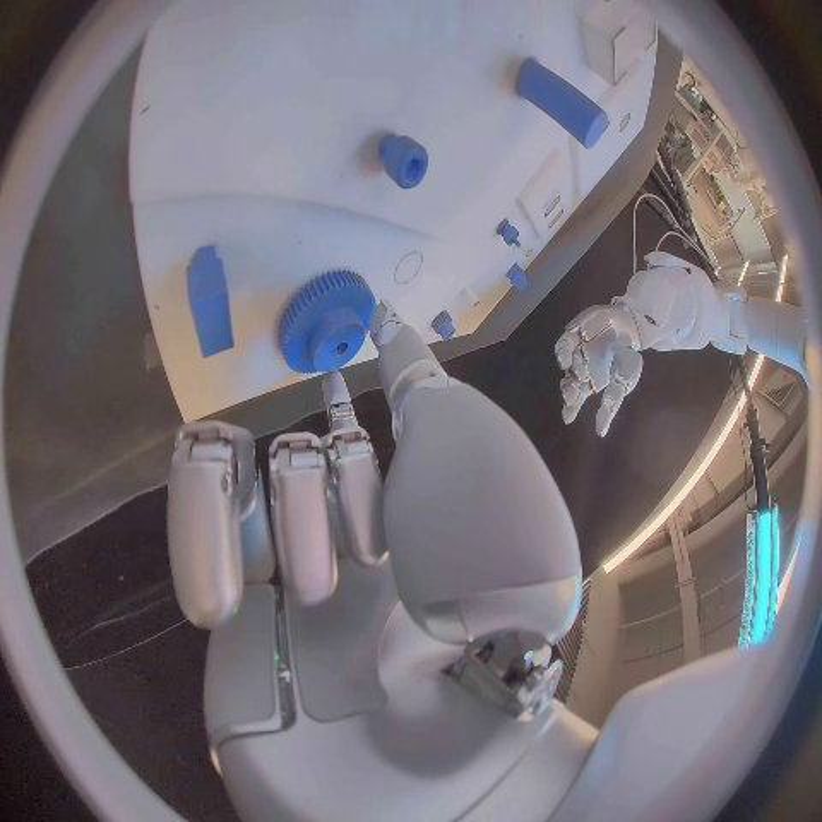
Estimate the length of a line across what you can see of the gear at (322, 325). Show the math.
Real span ≈ 5.3 cm
Edges: (307, 373), (341, 271)
Apparent span = √((341 - 307)² + (373 - 271)²) = 108 px
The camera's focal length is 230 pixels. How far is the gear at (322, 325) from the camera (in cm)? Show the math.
Distance = focal length · real span / apparent span = 230 · 5.3 / 108 = 11.3 cm
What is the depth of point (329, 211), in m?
0.08
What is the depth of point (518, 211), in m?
0.16
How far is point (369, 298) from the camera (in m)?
0.12
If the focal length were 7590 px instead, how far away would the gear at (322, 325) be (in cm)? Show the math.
Distance = focal length · real span / apparent span = 7590 · 5.3 / 108 = 372.5 cm
